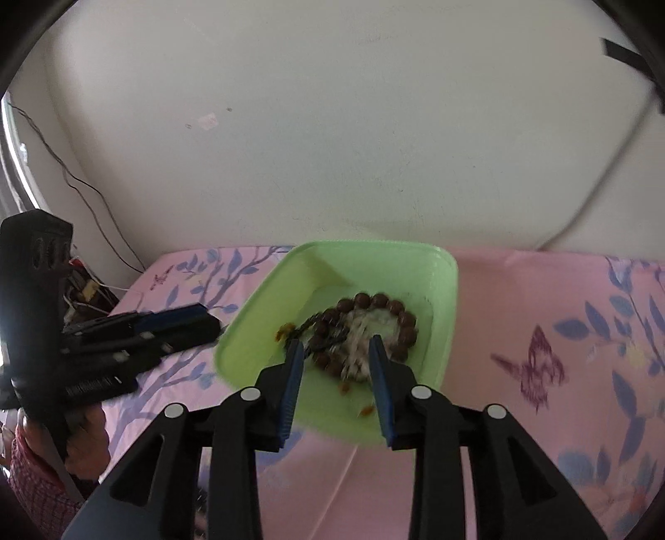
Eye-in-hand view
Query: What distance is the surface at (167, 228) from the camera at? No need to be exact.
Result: 44 centimetres
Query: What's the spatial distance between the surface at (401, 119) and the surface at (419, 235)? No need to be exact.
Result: 13 centimetres
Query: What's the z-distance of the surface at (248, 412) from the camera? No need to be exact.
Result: 7 centimetres
